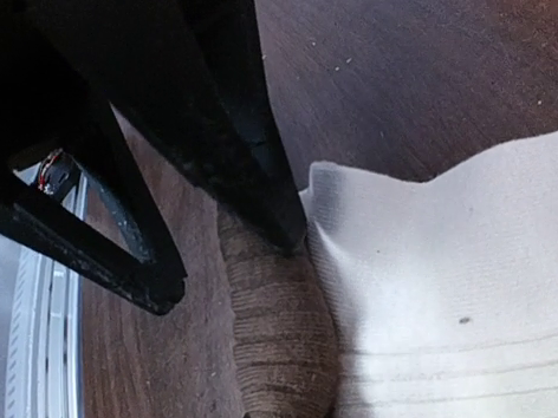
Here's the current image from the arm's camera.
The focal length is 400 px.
1. How much distance lies between pixel (199, 208) and pixel (553, 43), point to point?
A: 0.10 m
B: 0.22 m
C: 0.15 m
D: 0.34 m
C
2. Find the real distance, not the image one, between pixel (294, 272) and pixel (168, 115).
A: 0.20 m
B: 0.05 m
C: 0.10 m
B
3. Which one is closer up, pixel (53, 178) or pixel (202, 143)?
A: pixel (202, 143)
B: pixel (53, 178)
A
4. Which sits closer to the camera, pixel (553, 43) or pixel (168, 115), in this frame?
A: pixel (168, 115)
B: pixel (553, 43)
A
5. Please report the distance between the lens and pixel (199, 208).
A: 0.34 m
B: 0.17 m
C: 0.67 m
D: 0.08 m
B
